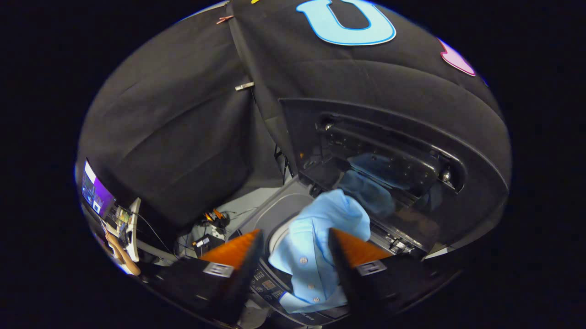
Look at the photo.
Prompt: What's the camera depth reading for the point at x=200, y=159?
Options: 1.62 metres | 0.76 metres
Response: 0.76 metres

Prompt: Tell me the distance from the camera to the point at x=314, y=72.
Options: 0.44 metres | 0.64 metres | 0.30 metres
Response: 0.44 metres

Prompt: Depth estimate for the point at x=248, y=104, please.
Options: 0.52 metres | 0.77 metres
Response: 0.77 metres

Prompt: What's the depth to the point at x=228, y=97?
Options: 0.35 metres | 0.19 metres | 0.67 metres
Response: 0.67 metres

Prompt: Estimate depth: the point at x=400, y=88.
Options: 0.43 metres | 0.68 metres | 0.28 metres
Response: 0.28 metres

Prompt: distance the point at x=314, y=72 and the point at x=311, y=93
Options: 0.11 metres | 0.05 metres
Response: 0.11 metres

